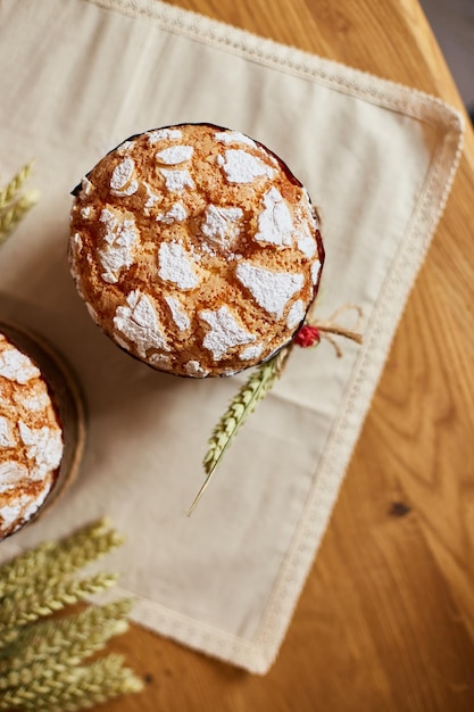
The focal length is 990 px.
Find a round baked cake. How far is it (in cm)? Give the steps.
Pixel: (194, 249)
Endpoints: (101, 160), (290, 338)
Size in pixels = sqrt((290 - 101)^2 + (338 - 160)^2) = 260 px
Actual size: about 13.0 cm
Distance = focal length * actual size / size in pixels = 990 * 13.0 / 260 = 49.5 cm
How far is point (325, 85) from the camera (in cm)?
58.9
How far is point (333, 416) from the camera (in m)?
0.596
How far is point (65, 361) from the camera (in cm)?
58.6
